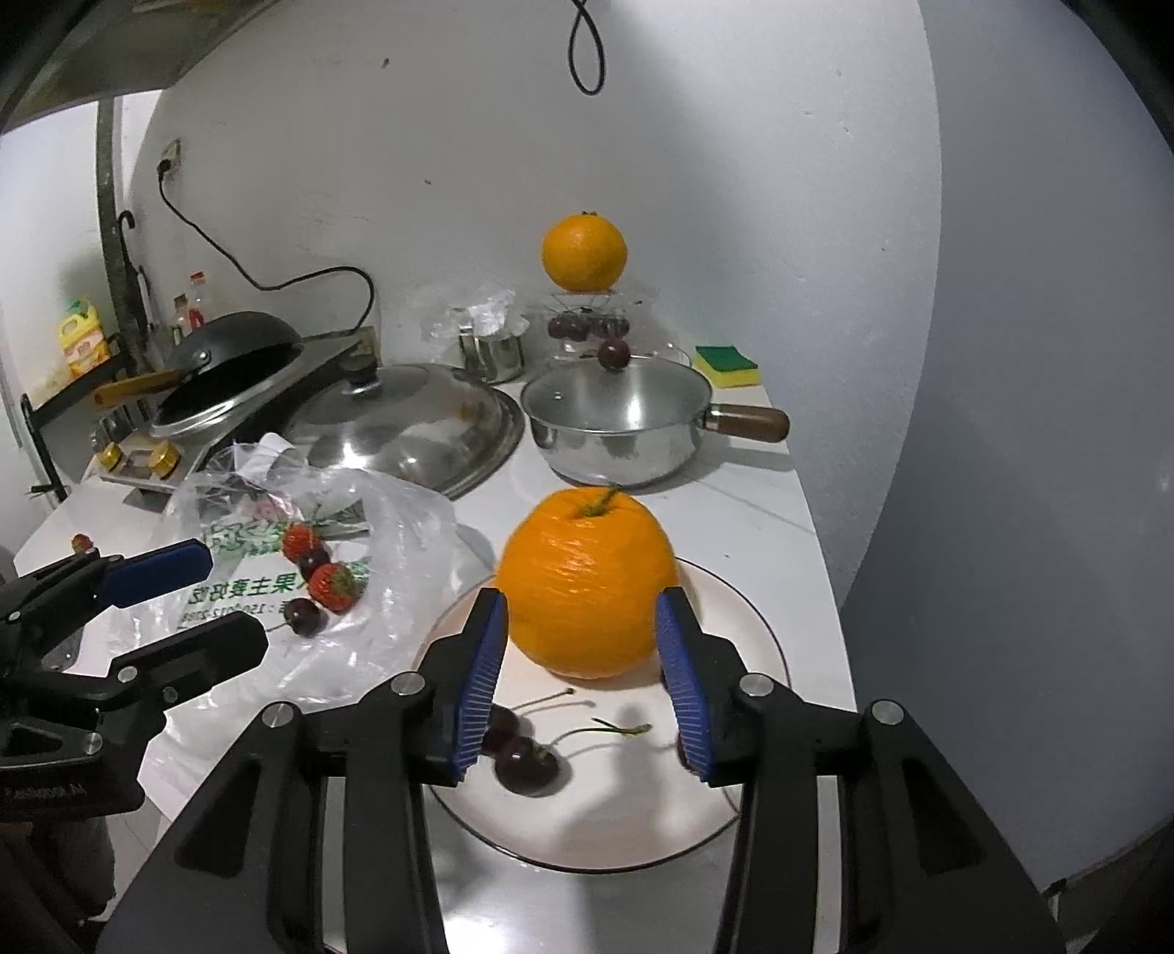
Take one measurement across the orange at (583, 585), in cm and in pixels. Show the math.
Physical size: about 8.9 cm
Edge pixels: (552, 672), (617, 492)
Size in the image = sqrt((617 - 552)^2 + (672 - 492)^2) = 191 px
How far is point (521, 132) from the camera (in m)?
0.48
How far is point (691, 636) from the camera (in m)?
0.10
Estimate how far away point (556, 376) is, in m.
0.42
